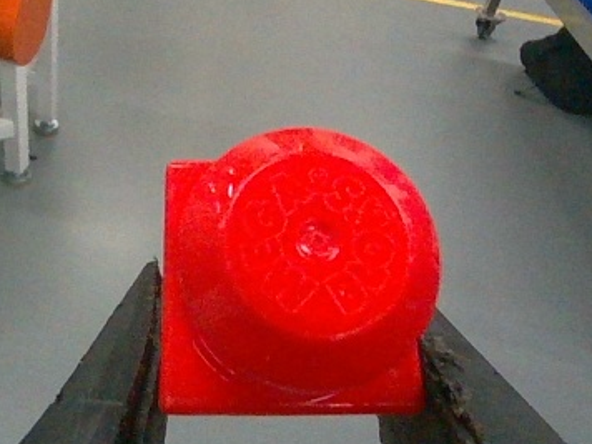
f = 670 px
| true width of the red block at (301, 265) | 3 centimetres |
